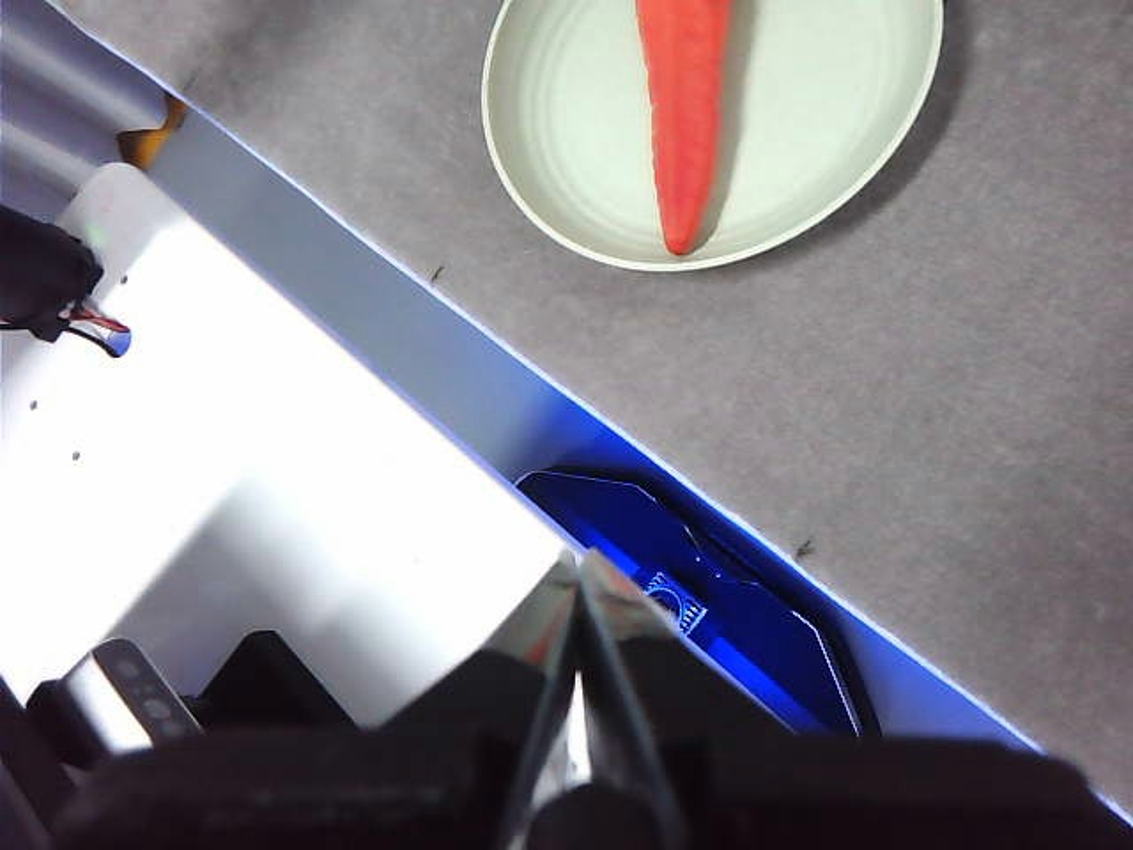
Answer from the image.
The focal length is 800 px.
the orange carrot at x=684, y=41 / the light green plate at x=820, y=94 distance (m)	0.063
